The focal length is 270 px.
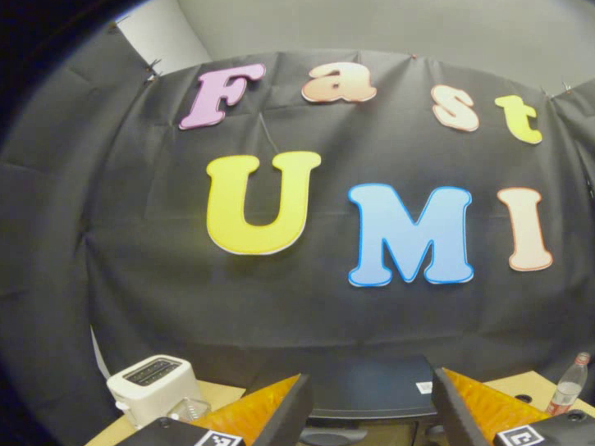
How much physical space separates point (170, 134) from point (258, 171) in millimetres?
438

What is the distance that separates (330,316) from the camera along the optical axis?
0.65 meters

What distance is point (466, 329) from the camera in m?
0.57

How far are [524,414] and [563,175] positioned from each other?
1.08m

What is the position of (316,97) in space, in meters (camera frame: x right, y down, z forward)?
(0.034, -0.476, 0.790)

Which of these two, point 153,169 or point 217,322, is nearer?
point 217,322

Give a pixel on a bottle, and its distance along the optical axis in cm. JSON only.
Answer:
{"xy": [568, 385], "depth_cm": 18.8}

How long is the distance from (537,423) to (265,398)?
0.12 meters

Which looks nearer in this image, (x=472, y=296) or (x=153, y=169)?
(x=472, y=296)

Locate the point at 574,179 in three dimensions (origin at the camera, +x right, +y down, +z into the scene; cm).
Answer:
(100.2, -25.7, 56.3)

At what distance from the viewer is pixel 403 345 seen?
23.48 inches

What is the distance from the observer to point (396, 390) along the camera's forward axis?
322mm

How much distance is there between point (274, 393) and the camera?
0.11 m

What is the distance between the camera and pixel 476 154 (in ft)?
2.19

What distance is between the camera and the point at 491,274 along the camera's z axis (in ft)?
1.93

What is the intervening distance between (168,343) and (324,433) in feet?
2.11

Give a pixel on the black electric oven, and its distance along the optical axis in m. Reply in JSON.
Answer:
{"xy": [368, 415], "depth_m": 0.263}

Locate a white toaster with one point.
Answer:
[153,385]

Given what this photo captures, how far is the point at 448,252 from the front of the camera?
2.048 feet
